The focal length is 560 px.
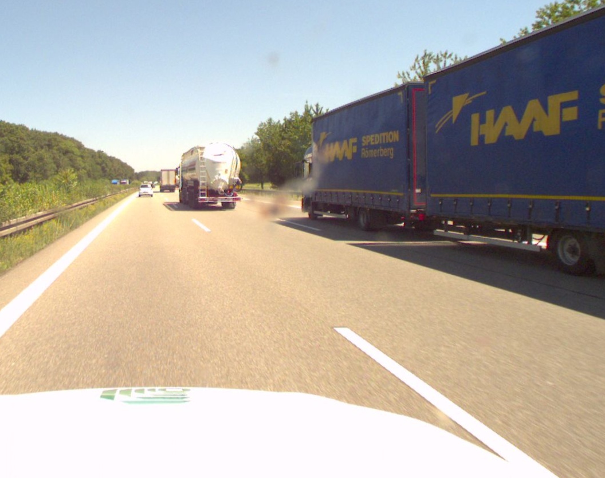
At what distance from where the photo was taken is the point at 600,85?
31.1 ft

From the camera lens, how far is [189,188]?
35810 mm

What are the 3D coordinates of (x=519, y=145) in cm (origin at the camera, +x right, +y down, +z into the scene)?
(359, -168, 1122)

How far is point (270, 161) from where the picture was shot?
79536 mm

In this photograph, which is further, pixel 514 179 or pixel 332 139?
pixel 332 139

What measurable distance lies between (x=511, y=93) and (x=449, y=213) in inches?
124

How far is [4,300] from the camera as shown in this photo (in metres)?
6.63

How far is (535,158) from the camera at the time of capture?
428 inches

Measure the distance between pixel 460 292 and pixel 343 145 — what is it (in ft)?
37.3

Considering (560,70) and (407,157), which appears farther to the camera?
(407,157)

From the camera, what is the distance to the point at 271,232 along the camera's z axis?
17236 mm

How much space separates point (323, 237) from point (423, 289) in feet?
24.8

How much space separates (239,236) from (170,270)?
621 centimetres

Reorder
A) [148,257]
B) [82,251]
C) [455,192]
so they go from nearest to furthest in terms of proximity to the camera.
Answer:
1. [148,257]
2. [82,251]
3. [455,192]

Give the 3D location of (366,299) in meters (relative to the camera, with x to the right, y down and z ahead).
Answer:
(0.70, 0.74, 7.79)

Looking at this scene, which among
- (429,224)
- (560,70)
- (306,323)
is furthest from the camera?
(429,224)

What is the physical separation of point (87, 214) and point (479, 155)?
16278mm

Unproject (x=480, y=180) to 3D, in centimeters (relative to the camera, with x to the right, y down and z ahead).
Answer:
(326, -120, 1234)

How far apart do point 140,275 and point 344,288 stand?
3.15 meters

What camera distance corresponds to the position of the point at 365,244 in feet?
46.7

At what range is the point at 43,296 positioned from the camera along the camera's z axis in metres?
6.96

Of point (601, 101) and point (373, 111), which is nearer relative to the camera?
point (601, 101)

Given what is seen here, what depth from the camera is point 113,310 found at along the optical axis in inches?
251
